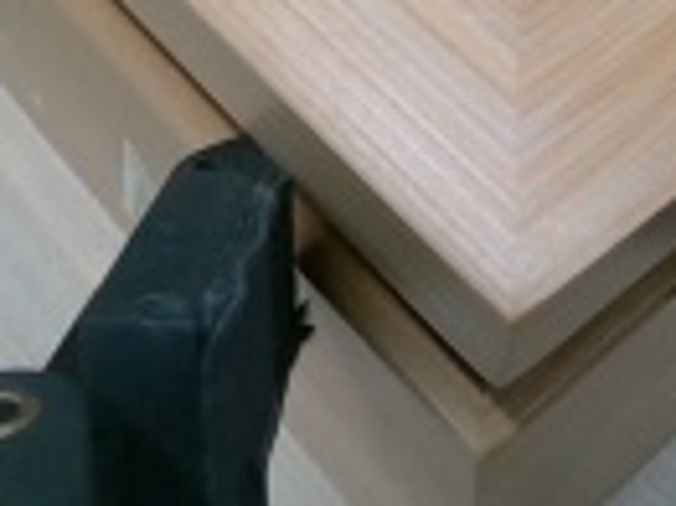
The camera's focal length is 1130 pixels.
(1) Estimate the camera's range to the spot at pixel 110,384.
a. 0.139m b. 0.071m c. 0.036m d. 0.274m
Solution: b
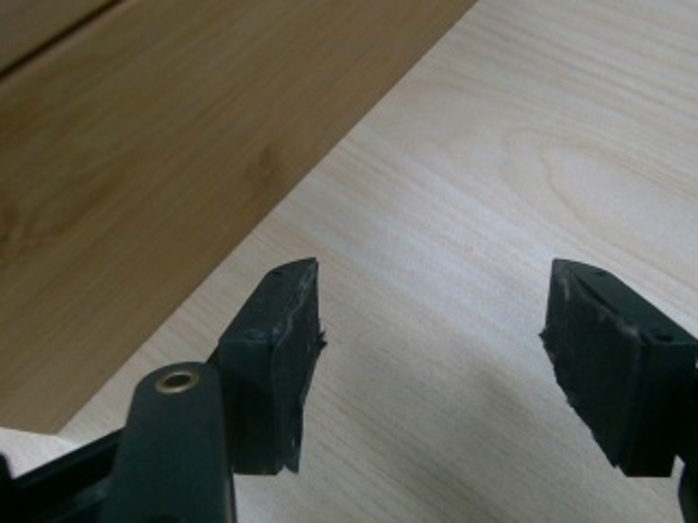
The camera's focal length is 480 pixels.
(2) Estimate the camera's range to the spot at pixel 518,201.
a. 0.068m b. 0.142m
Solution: b
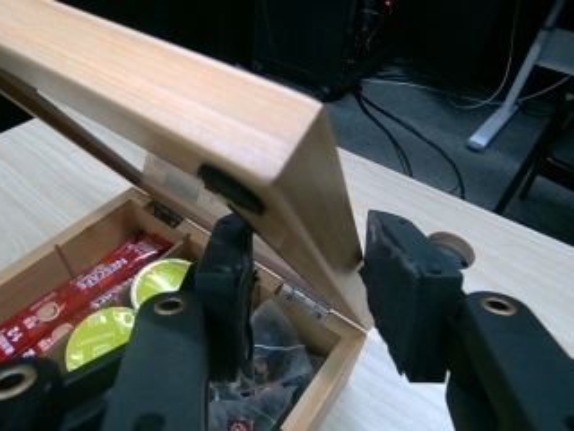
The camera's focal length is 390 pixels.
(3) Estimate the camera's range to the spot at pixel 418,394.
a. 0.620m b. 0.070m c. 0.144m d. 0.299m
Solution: d
